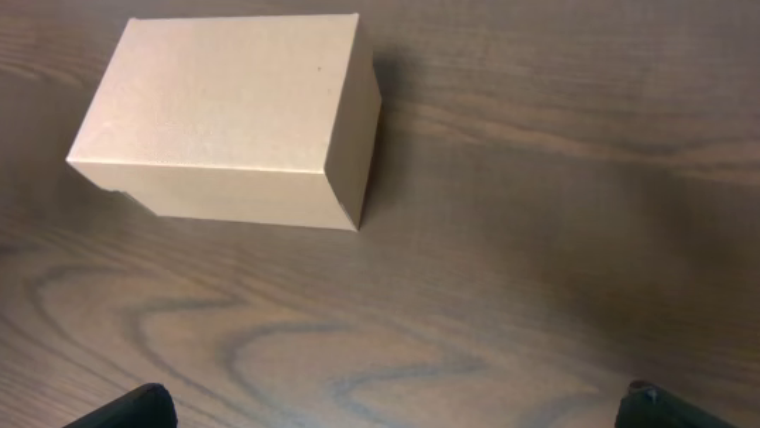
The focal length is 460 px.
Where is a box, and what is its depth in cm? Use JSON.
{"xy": [228, 132], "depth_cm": 30.6}
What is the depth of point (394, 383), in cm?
33.3
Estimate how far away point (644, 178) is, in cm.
35.6
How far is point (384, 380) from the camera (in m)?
0.33
